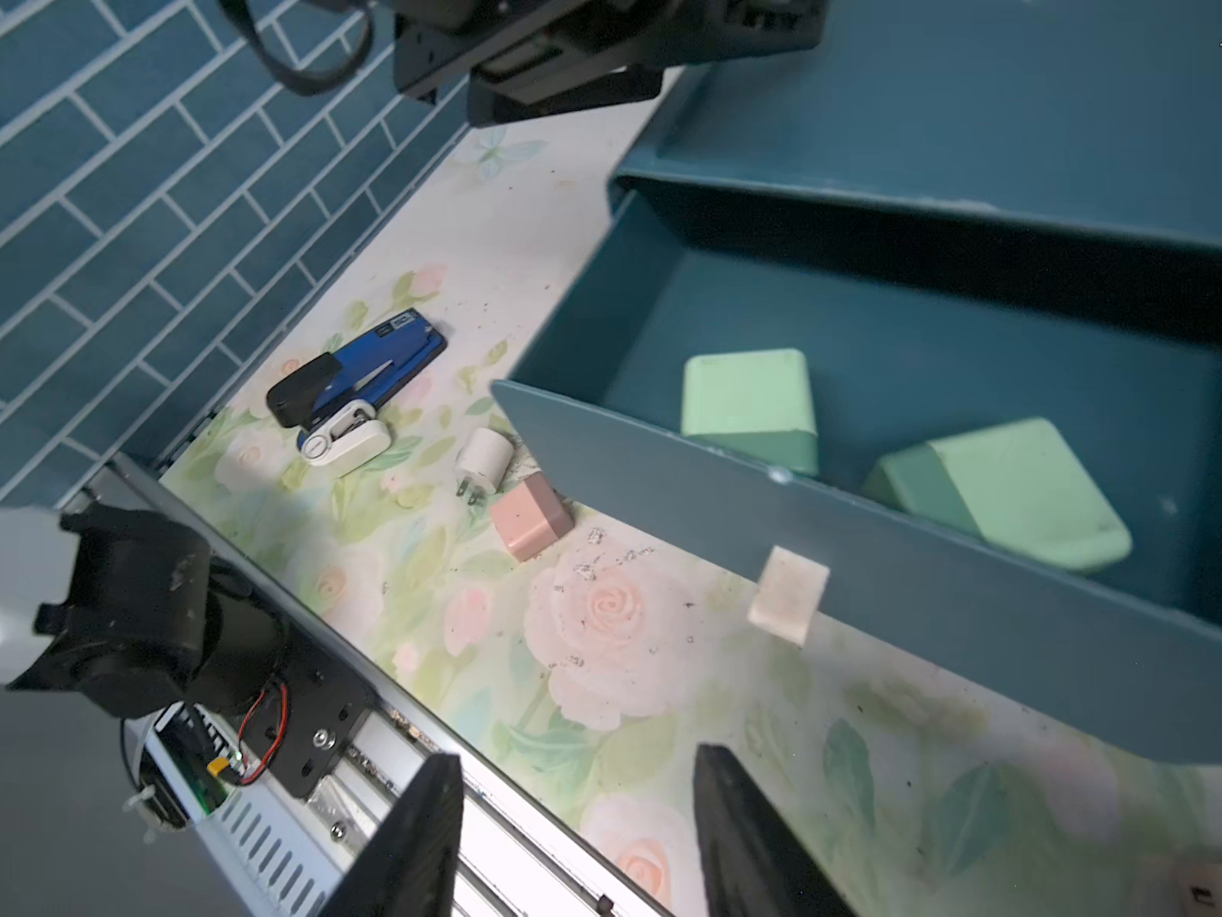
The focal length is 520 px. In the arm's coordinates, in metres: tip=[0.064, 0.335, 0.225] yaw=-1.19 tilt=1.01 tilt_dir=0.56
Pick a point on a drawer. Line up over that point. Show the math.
Drawer: pixel (974, 659)
Where the gripper would land: (673, 781)
Offset right in the image ~ 0.091 m
Offset up in the image ~ 0.023 m
Image right, in the arm's axes = (cos(yaw), sin(yaw)) = (cos(-1.19), sin(-1.19)) = (0.372, -0.928)
Image up, in the arm's axes = (-sin(yaw), cos(yaw)) = (0.928, 0.372)
Move = offset right * image right + offset up * image up = 0.091 * (0.372, -0.928) + 0.023 * (0.928, 0.372) = (0.055, -0.076) m
Target = tip + move = (0.064, 0.335) + (0.055, -0.076) = (0.119, 0.259) m
Distance to move = sqrt(0.055**2 + (-0.076)**2) = 0.094 m
Lined up before the move (within 0.02 m)? 0.094 >= 0.02, so no
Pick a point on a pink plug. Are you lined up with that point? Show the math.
Pink plug: pixel (528, 517)
Where the gripper would land: (673, 781)
Offset right in the image ~ -0.079 m
Offset up in the image ~ 0.144 m
Image right, in the arm's axes = (cos(yaw), sin(yaw)) = (cos(-1.19), sin(-1.19)) = (0.372, -0.928)
Image up, in the arm's axes = (-sin(yaw), cos(yaw)) = (0.928, 0.372)
Move = offset right * image right + offset up * image up = -0.079 * (0.372, -0.928) + 0.144 * (0.928, 0.372) = (0.104, 0.127) m
Target = tip + move = (0.064, 0.335) + (0.104, 0.127) = (0.168, 0.462) m
Distance to move = sqrt(0.104**2 + 0.127**2) = 0.164 m
Lined up (within 0.02 m)? 0.164 >= 0.02, so no
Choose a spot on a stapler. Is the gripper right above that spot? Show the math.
Stapler: pixel (355, 372)
Where the gripper would land: (673, 781)
Offset right in the image ~ -0.237 m
Offset up in the image ~ 0.281 m
Image right, in the arm's axes = (cos(yaw), sin(yaw)) = (cos(-1.19), sin(-1.19)) = (0.372, -0.928)
Image up, in the arm's axes = (-sin(yaw), cos(yaw)) = (0.928, 0.372)
Move = offset right * image right + offset up * image up = -0.237 * (0.372, -0.928) + 0.281 * (0.928, 0.372) = (0.173, 0.324) m
Target = tip + move = (0.064, 0.335) + (0.173, 0.324) = (0.237, 0.659) m
Distance to move = sqrt(0.173**2 + 0.324**2) = 0.367 m
Lined up (within 0.02 m)? 0.367 >= 0.02, so no
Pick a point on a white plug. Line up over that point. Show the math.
White plug: pixel (485, 459)
Where the gripper would land: (673, 781)
Offset right in the image ~ -0.114 m
Offset up in the image ~ 0.189 m
Image right, in the arm's axes = (cos(yaw), sin(yaw)) = (cos(-1.19), sin(-1.19)) = (0.372, -0.928)
Image up, in the arm's axes = (-sin(yaw), cos(yaw)) = (0.928, 0.372)
Move = offset right * image right + offset up * image up = -0.114 * (0.372, -0.928) + 0.189 * (0.928, 0.372) = (0.133, 0.176) m
Target = tip + move = (0.064, 0.335) + (0.133, 0.176) = (0.197, 0.511) m
Distance to move = sqrt(0.133**2 + 0.176**2) = 0.221 m
Lined up before the move (within 0.02 m)? 0.221 >= 0.02, so no
